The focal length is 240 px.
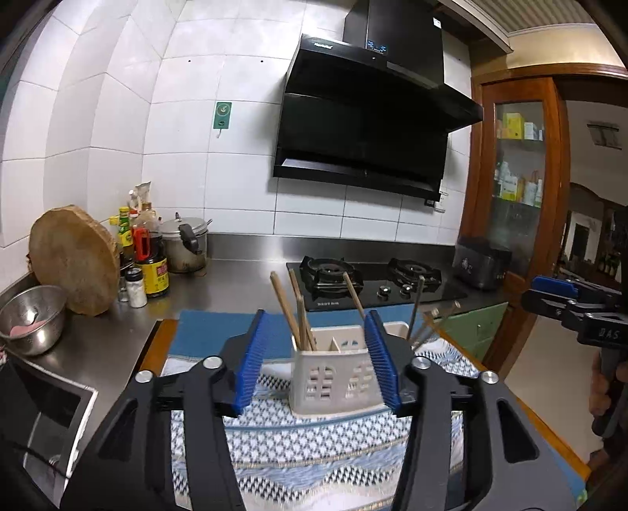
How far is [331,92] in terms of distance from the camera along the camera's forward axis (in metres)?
0.859

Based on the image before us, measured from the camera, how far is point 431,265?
4.341ft

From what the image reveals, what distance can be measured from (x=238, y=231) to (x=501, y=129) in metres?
1.642

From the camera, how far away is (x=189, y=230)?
748 millimetres

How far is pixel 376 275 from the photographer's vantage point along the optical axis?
1.087 meters

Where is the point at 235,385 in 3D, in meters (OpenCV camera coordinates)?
(-0.028, 0.045, 0.071)

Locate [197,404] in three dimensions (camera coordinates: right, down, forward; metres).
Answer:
(-0.036, 0.045, 0.057)

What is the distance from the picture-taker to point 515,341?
0.954 metres

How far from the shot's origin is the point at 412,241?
132.6 centimetres

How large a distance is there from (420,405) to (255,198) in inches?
41.82

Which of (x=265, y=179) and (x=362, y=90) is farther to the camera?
(x=265, y=179)

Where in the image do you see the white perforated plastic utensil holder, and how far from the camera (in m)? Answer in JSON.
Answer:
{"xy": [336, 383], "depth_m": 0.318}

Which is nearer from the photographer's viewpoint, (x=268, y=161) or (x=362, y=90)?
(x=362, y=90)

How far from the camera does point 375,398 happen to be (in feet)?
1.149

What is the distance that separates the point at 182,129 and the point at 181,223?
439 mm

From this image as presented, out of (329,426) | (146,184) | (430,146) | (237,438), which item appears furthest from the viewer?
(430,146)

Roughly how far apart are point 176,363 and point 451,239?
62.02 inches

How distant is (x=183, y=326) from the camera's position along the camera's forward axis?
1.644 ft
